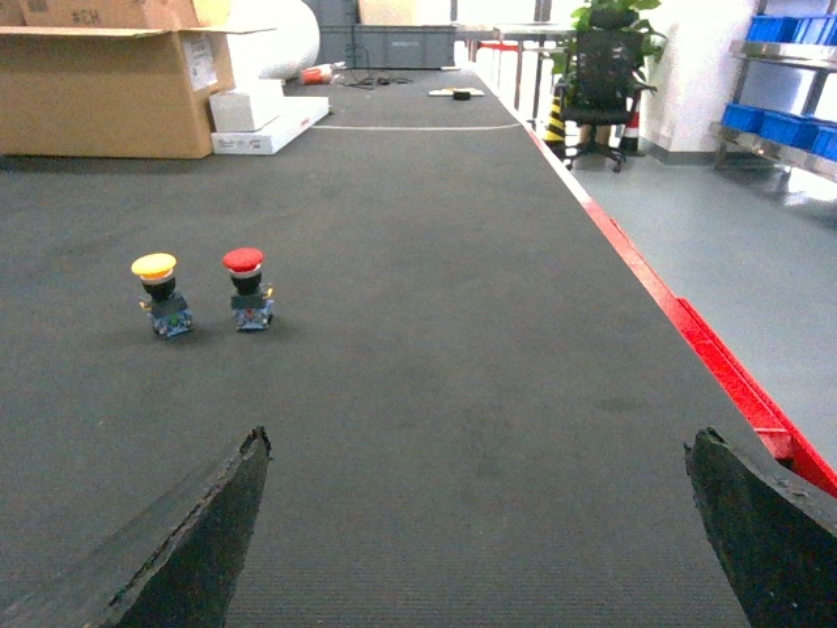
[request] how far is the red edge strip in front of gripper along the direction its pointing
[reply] 0.244 m.
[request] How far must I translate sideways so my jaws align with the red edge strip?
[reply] Right by 0.271 m.
